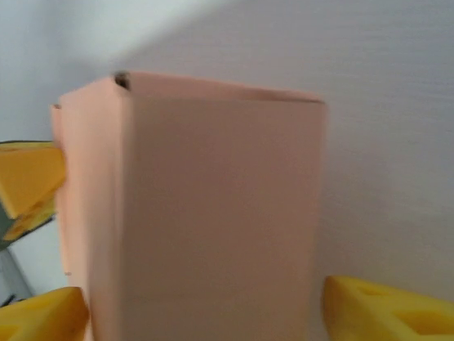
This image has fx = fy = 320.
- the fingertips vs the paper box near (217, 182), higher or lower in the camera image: lower
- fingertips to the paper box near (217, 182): 46mm
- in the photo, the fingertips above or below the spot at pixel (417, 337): above
